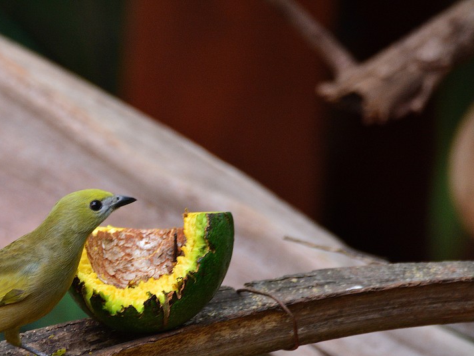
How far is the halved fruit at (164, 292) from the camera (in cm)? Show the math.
Edge pixels: (69, 294), (234, 231)
True size ~ 8.2 cm
Size in pixels = sqrt((234 - 69)**2 + (294 - 231)**2) = 177 px
Focal length ~ 10480 px
Depth = focal length * true size / size in pixels = 10480 * 8.2 / 177 = 485.5 cm
